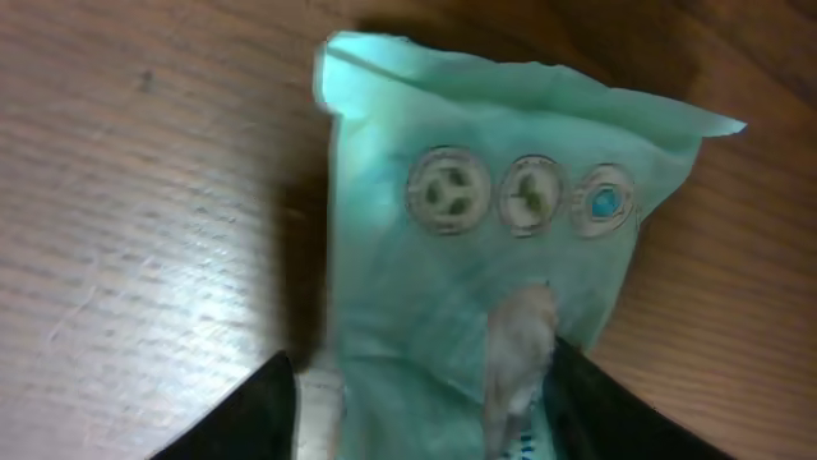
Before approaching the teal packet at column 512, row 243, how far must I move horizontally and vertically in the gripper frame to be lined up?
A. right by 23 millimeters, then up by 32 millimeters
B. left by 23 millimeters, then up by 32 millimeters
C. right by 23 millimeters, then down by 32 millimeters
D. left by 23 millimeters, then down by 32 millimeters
A. right by 23 millimeters, then up by 32 millimeters
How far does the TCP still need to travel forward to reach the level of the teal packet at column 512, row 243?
6 millimeters
